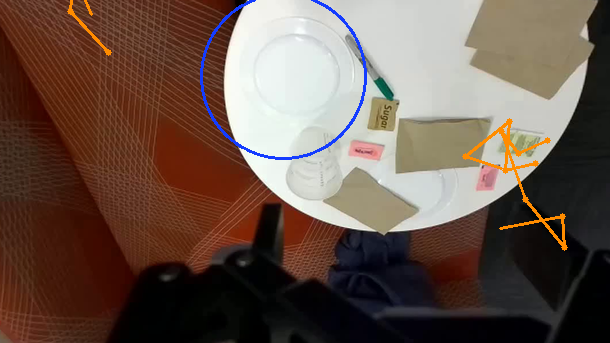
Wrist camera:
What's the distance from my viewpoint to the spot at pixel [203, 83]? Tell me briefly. The spot at pixel [203, 83] sits about 0.975 meters away.
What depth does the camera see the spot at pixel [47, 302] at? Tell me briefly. It's roughly 1.110 meters from the lens.
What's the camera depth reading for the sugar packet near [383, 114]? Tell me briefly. Roughly 0.736 meters from the viewpoint.
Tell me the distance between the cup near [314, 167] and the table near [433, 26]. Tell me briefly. About 0.291 meters, straight-line.
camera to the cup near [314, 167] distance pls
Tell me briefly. The depth is 0.706 meters.
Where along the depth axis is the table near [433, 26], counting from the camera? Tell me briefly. That's 0.644 meters.
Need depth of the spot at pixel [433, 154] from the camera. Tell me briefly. The depth is 0.780 meters.
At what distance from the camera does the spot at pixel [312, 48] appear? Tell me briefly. Estimated at 0.664 meters.
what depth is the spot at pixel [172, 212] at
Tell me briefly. Somewhere near 1.237 meters.
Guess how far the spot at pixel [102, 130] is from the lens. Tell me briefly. 1.063 meters.
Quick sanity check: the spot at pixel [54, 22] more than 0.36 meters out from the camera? yes
